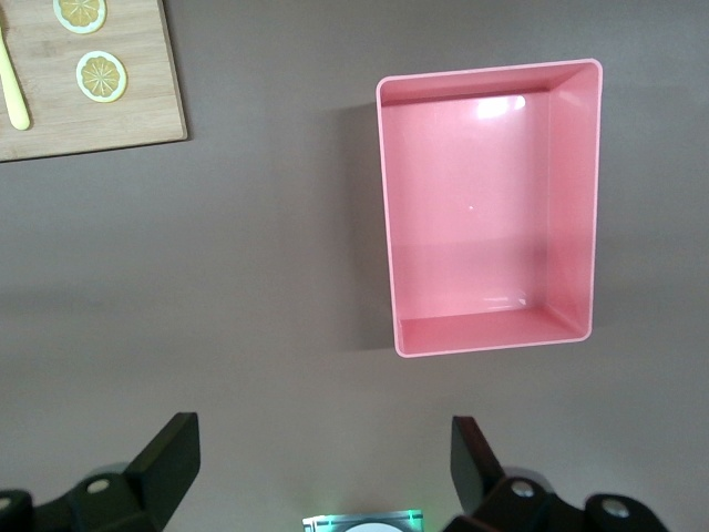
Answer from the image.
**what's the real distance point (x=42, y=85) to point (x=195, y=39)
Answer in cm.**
19.5

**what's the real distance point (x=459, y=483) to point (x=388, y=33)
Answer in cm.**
52.9

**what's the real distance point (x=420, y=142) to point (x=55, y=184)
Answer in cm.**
48.5

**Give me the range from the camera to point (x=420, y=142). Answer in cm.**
55.6

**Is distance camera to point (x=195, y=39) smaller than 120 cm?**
Yes.

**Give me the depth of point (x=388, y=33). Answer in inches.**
20.7

